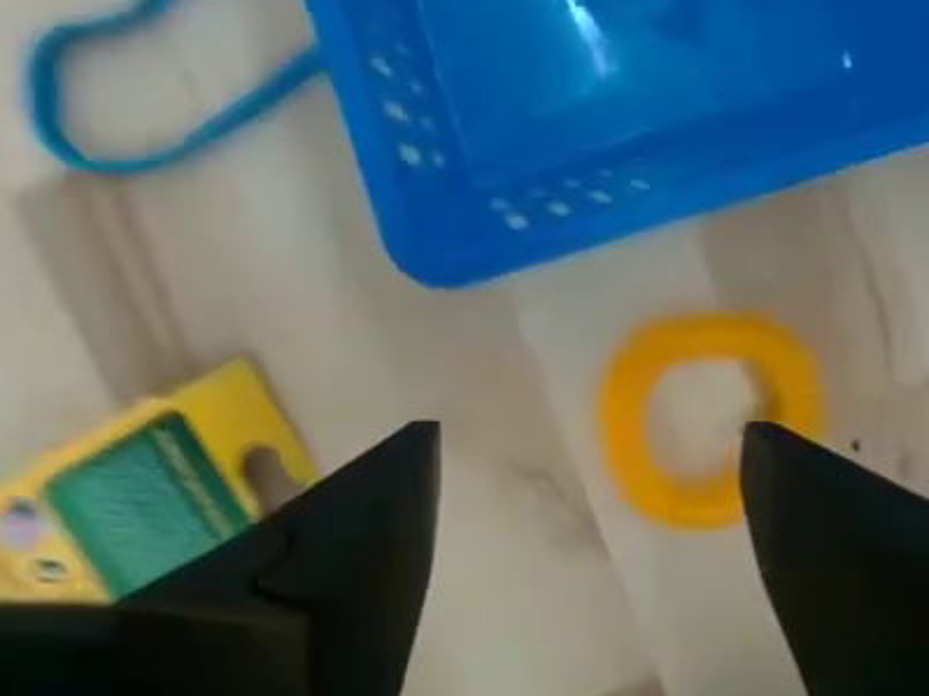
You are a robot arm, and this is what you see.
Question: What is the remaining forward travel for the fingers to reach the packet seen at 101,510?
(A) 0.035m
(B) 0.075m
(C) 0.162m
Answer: A

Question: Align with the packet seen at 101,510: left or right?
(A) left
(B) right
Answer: A

